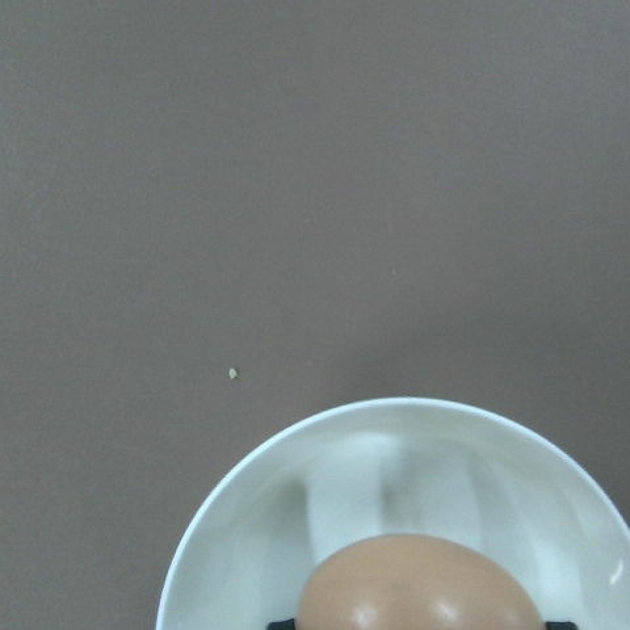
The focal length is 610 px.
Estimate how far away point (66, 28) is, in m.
0.210
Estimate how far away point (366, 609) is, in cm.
14.0
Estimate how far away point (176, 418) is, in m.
0.196
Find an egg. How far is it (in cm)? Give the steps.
Position in the image: (399, 580)
Edges: (307, 582), (517, 582)
Size in pixels = 517 - 307 = 210 px
Real size ≈ 5.2 cm
Distance from the camera = focal length · real size / size in pixels = 610 · 5.2 / 210 = 15.1 cm
